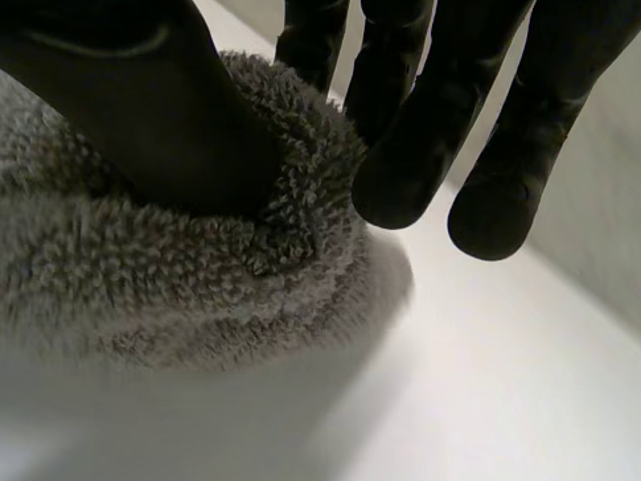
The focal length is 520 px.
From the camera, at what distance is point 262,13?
742mm

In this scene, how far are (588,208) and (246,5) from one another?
0.53 m

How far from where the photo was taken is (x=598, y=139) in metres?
0.58

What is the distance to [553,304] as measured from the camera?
0.53m

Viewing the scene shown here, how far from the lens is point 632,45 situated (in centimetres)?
54.9

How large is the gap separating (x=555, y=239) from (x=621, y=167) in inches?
4.17

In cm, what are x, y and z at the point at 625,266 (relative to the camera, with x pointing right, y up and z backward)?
(34.9, -3.0, -59.0)

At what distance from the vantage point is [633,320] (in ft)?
1.95

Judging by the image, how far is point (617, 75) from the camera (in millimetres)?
561

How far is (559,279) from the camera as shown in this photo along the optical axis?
0.61m

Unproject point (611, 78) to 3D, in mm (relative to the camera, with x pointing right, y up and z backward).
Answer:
(313, 174, -563)

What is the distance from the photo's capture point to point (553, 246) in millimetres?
622

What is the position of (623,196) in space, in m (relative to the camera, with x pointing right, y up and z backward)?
(0.338, 0.049, -0.579)

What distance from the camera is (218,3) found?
765mm
